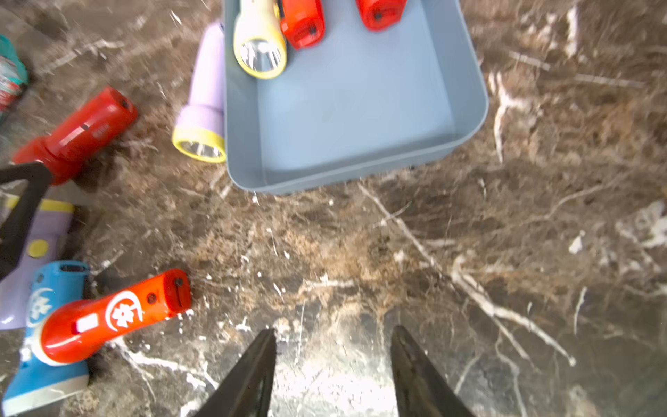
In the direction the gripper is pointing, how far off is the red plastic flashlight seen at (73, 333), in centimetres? 6.5 cm more.
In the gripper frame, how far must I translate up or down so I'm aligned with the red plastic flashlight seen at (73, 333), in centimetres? Shift 8.6 cm down.
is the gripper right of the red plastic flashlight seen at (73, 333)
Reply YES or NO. YES.
